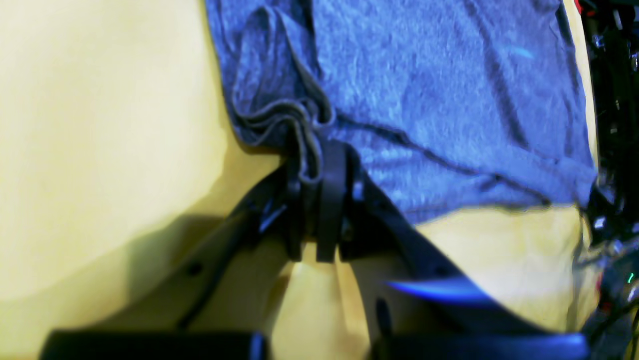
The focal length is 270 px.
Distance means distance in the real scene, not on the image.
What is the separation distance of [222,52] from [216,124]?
0.093 feet

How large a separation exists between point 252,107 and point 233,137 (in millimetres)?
14

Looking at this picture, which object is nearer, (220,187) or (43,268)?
(43,268)

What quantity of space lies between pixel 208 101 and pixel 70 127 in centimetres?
4.3

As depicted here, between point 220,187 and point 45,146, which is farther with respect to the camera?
point 220,187

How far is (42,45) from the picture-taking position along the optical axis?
7.7cm

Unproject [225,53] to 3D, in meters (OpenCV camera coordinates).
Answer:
(-0.039, -0.051, 0.107)

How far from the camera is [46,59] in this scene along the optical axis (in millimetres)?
78

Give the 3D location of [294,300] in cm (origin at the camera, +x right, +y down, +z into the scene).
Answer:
(-1.4, 5.4, 12.5)

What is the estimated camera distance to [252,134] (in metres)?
0.11

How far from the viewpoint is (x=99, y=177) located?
84mm

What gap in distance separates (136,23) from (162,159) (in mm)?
47

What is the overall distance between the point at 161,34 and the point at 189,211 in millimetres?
64

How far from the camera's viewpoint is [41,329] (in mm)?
74

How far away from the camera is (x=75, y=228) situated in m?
0.08

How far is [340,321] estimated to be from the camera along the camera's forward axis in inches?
5.53

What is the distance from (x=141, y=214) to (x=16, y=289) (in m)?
0.03

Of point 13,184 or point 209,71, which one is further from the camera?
point 209,71

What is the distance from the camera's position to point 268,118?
10.8 cm

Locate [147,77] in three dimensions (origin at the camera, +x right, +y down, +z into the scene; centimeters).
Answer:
(-6.2, -3.7, 9.4)

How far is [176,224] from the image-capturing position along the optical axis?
9.7 centimetres
